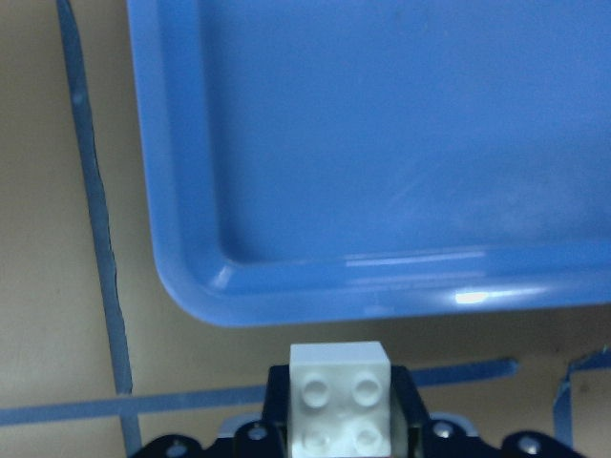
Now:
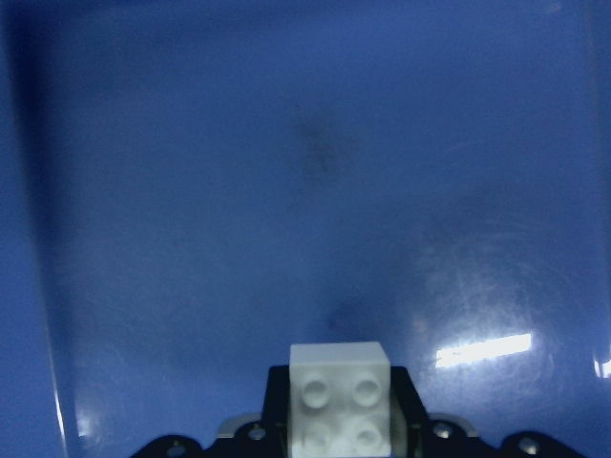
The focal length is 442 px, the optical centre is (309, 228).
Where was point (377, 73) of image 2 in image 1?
out of view
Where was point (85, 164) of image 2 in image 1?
out of view
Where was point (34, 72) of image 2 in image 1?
out of view
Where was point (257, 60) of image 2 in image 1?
out of view
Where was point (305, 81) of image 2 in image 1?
out of view
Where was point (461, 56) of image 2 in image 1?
out of view
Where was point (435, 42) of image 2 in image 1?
out of view
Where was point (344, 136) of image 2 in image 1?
out of view
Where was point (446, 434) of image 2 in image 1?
on the gripper
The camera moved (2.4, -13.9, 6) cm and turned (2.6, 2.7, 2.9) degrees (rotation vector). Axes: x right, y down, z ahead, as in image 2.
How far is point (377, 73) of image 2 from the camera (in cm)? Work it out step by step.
In image 1: out of view, so can't triangulate
Depth ≈ 16.5 cm
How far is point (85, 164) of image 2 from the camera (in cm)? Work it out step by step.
In image 1: out of view, so can't triangulate
Depth ≈ 16.4 cm
